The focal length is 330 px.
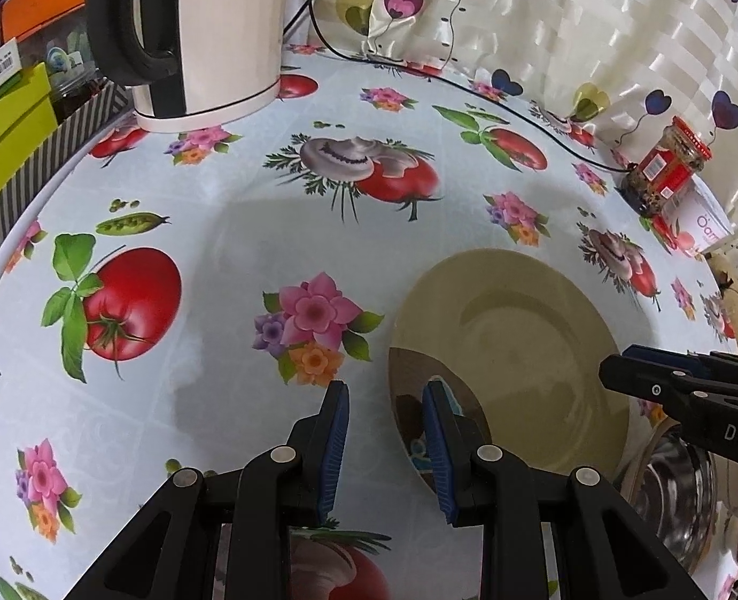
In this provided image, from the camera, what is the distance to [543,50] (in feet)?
0.887

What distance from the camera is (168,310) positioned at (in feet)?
0.470

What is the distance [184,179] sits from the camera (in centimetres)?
18.5

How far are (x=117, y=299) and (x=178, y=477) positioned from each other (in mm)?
123

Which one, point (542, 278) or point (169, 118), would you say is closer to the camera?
point (542, 278)

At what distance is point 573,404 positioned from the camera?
0.141 metres

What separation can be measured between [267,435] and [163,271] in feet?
0.337

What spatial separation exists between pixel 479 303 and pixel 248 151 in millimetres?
185

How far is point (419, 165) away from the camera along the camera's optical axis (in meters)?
0.229

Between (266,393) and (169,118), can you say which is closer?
(266,393)

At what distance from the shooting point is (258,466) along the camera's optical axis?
72 mm

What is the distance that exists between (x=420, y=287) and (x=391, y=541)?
0.374 feet

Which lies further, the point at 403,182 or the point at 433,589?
the point at 403,182

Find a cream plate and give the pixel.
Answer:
(519, 356)

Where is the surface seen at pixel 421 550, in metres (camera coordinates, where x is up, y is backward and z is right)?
(-0.108, -0.111, 0.022)

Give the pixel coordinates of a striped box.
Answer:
[28, 174]

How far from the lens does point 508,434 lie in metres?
0.131

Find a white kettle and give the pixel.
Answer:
[199,35]

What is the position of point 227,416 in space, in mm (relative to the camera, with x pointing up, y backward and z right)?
(-50, -126, -61)

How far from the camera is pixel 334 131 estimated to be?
23.4cm
